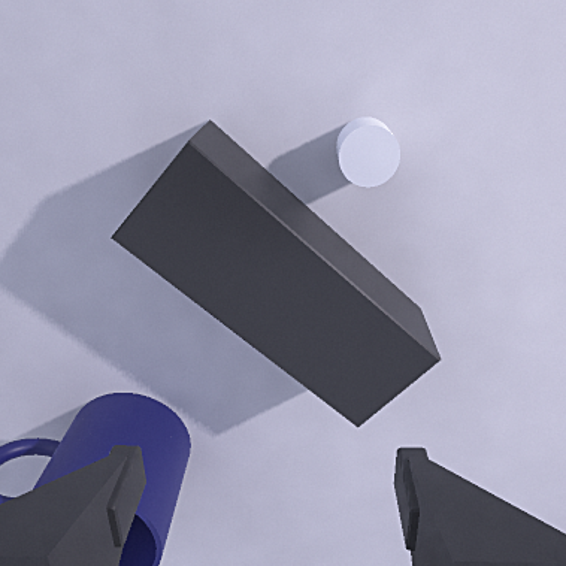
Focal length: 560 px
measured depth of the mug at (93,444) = 0.295 meters
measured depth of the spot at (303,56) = 0.257 meters
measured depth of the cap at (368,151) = 0.249 meters
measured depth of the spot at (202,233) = 0.236 meters
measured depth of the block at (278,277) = 0.243 meters
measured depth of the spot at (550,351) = 0.315 meters
